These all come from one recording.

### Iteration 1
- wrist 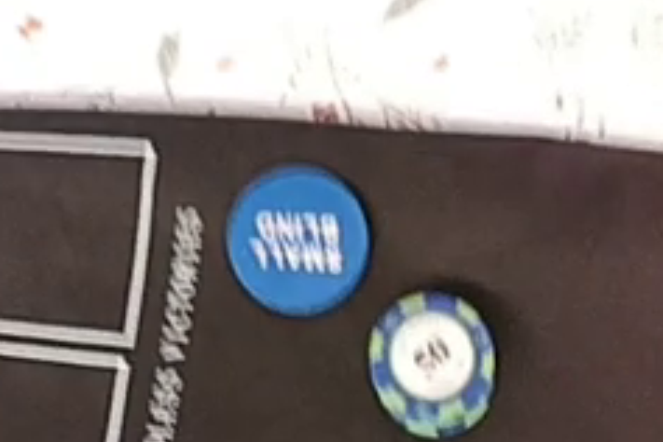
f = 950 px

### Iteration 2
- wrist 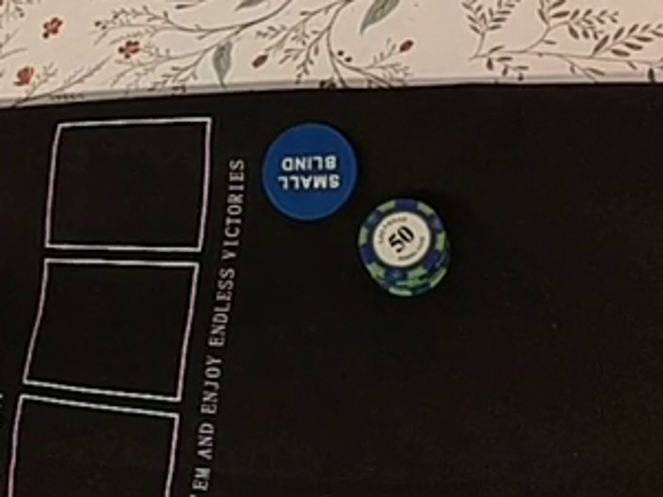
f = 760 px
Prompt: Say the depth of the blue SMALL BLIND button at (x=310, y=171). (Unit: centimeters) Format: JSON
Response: {"estimate_cm": 37.3}

